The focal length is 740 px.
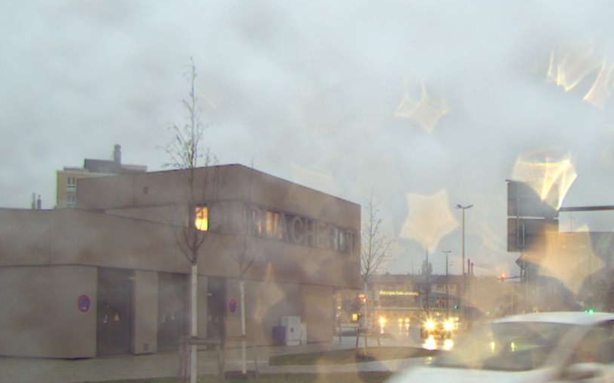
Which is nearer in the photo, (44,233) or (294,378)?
(294,378)

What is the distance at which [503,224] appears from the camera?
2584cm

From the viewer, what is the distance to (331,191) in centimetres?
3989

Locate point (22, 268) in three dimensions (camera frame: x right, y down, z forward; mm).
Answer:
(-8790, 2329, 23423)

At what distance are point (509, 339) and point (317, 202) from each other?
32191 millimetres

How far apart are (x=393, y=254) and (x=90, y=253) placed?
400 inches

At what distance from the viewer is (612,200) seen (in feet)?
85.9

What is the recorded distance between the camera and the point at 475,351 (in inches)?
251

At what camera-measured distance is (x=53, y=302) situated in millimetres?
23377

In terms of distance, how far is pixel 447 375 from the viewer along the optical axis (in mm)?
6529

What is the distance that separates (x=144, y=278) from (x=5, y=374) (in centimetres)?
828

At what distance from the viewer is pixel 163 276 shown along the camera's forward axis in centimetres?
2772

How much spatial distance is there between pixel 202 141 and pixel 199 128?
0.37 meters

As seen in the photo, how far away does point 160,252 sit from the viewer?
27.0 metres

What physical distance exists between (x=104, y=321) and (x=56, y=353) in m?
2.07

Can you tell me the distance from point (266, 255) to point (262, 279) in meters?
1.09

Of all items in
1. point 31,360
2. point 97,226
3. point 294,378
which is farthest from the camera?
point 97,226

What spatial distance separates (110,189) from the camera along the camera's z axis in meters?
34.9

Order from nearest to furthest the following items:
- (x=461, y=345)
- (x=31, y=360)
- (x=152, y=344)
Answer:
(x=461, y=345) → (x=31, y=360) → (x=152, y=344)

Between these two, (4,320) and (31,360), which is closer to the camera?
(31,360)

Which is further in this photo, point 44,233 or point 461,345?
point 44,233

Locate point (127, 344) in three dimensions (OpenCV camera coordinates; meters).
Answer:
(-6.16, 5.06, 25.47)

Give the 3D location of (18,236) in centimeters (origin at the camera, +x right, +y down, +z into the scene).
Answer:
(-889, 140, 2343)
